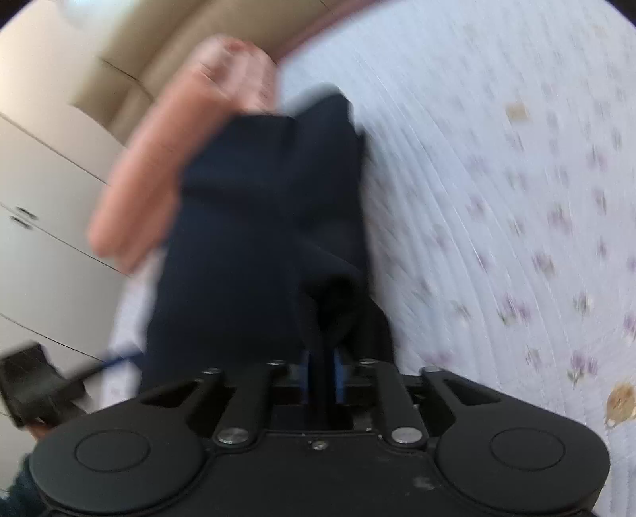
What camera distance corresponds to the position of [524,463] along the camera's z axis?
0.134 feet

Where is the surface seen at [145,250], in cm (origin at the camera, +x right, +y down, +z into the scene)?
(-45.8, -6.8, 66.2)

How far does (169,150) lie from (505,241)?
0.531 m

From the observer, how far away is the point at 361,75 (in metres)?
0.378

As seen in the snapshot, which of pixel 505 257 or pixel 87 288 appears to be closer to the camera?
pixel 505 257

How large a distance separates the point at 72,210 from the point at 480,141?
1759 mm

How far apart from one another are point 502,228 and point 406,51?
349 millimetres

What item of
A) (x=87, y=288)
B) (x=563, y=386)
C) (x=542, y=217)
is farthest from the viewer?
(x=87, y=288)

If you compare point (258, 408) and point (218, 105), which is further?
point (218, 105)

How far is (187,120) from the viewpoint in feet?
1.344

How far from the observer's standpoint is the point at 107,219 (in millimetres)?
572

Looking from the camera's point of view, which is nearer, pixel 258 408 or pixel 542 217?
pixel 258 408

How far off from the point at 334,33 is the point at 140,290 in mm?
835

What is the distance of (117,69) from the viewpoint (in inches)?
26.96

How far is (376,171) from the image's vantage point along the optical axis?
268mm

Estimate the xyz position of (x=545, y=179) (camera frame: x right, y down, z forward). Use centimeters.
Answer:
(16.3, -7.2, 16.5)

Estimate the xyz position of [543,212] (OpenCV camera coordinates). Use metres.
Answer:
(0.152, -0.044, 0.159)

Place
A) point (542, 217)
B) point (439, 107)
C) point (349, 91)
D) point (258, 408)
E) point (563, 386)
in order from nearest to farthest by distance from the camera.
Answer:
point (258, 408)
point (563, 386)
point (542, 217)
point (439, 107)
point (349, 91)

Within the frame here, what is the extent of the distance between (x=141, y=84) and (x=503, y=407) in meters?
1.237

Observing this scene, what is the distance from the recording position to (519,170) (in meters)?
0.180

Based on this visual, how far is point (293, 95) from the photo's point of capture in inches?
19.75

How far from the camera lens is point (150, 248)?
26.04 inches
